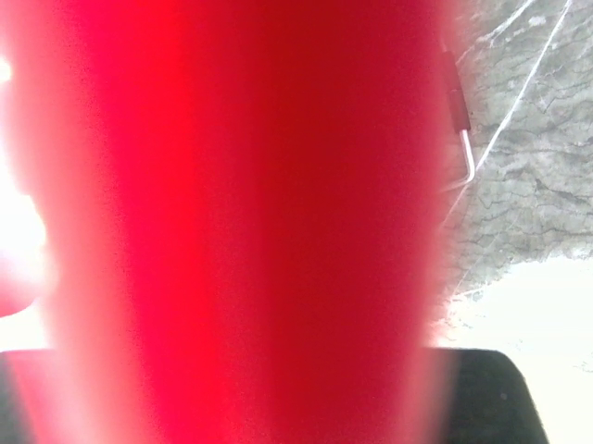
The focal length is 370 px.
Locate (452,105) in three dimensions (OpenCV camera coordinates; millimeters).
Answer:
(96, -74, 235)

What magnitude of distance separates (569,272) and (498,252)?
0.038 m

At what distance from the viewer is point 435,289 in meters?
0.261

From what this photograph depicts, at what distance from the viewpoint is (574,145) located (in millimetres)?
188

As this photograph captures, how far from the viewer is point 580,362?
7.69 inches

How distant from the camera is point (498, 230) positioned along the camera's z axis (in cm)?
22.3

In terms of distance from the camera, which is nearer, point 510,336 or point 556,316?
point 556,316

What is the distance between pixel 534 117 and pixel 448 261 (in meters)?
0.103

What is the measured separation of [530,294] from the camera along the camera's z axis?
21.1cm

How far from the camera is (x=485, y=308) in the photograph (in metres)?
0.234

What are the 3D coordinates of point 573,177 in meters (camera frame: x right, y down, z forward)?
(0.142, -0.023, 0.190)

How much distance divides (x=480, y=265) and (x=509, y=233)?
28 millimetres

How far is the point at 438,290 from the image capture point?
25.9 centimetres

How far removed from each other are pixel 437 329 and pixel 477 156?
12.5cm

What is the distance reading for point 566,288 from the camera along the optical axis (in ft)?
0.646

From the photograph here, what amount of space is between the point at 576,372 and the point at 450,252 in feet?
0.307

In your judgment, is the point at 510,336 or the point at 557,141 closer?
the point at 557,141

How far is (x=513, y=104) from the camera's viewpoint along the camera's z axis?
20.8 cm

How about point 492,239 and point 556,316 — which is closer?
point 556,316

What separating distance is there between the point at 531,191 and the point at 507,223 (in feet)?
0.075

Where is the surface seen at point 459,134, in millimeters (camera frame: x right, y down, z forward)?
(100, -55, 234)
